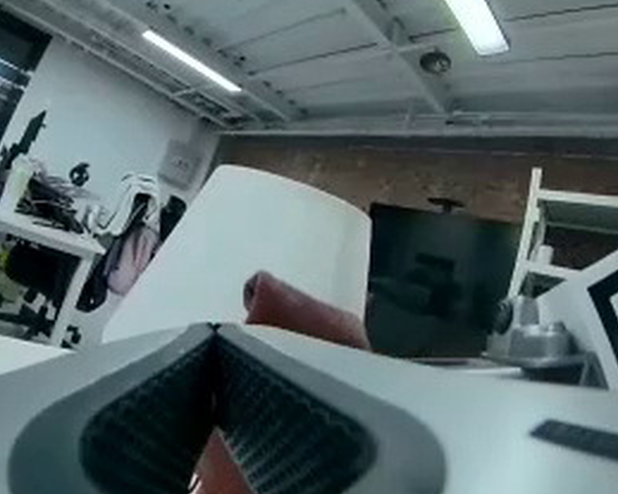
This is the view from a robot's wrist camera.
Tell me the distance between the spot at pixel [227, 313] and the spot at pixel [480, 94]. (in m) 3.41 m
Find how much deeper the spot at pixel [480, 94] is than the spot at pixel [56, 275] in this image. (in m) 1.47 m
Would you say the spot at pixel [36, 39] lies more than 5.3 m from where the camera is? Answer yes or no. No
Is it the case that the spot at pixel [289, 153] lies farther from the camera than the spot at pixel [227, 313]? Answer yes or no. Yes
Depth to the spot at pixel [375, 204], please. (in m) 3.09 m
